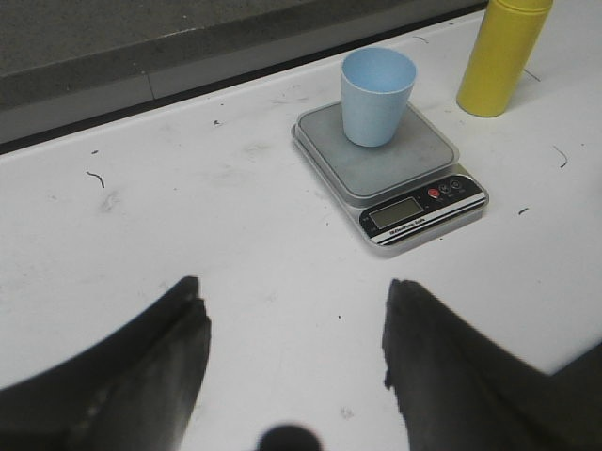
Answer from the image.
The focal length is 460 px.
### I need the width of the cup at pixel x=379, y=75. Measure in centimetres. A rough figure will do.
approximately 7 centimetres

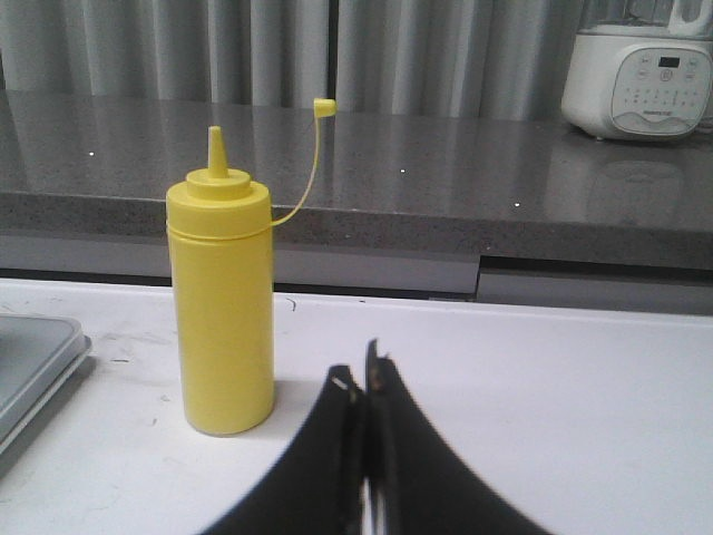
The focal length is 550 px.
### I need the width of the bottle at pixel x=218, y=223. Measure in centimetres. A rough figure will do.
approximately 6 centimetres

